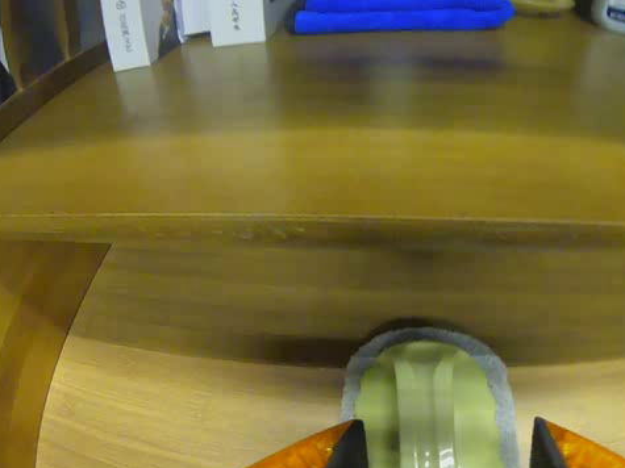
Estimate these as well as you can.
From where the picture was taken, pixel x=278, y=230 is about 11.5 cm away.
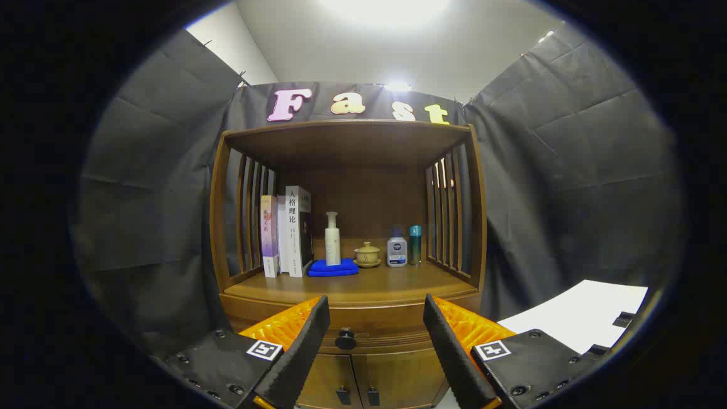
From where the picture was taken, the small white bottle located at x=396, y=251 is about 59.1 cm away.
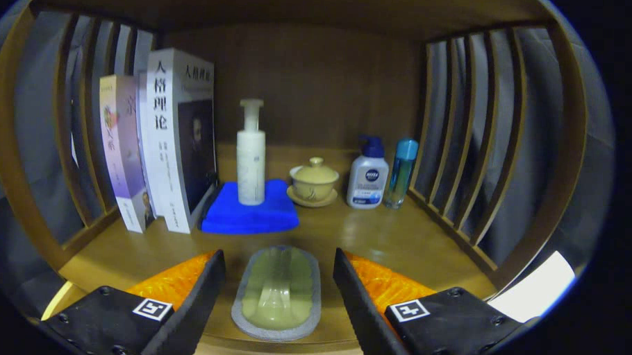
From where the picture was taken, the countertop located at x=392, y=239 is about 30.6 cm away.
